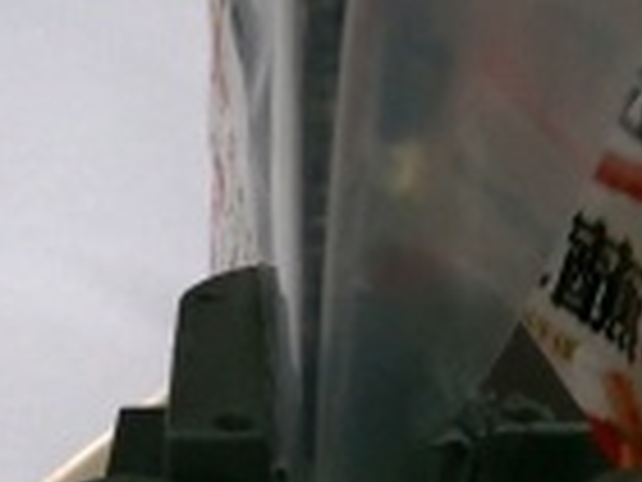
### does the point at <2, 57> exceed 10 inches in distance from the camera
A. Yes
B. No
A.

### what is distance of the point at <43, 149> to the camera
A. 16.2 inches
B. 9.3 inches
A.

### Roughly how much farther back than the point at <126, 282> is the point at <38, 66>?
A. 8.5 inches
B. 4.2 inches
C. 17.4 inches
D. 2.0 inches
B.

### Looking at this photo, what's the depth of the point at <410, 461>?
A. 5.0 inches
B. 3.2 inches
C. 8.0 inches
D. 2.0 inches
B.

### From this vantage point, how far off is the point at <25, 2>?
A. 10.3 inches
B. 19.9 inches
B.

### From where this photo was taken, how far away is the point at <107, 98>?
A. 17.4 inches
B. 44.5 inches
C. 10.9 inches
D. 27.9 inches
A.

